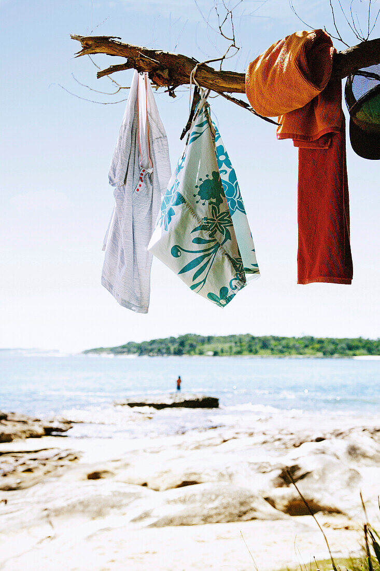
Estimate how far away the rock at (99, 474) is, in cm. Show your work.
Opposite edges: (86, 477), (112, 472)
Real size ≈ 35.9 cm
Apparent size = sqrt((112 - 86)^2 + (477 - 472)^2) = 26 px
Focal length ≈ 440 px
Depth = focal length * real size / apparent size = 440 * 35.9 / 26 = 607.5 cm
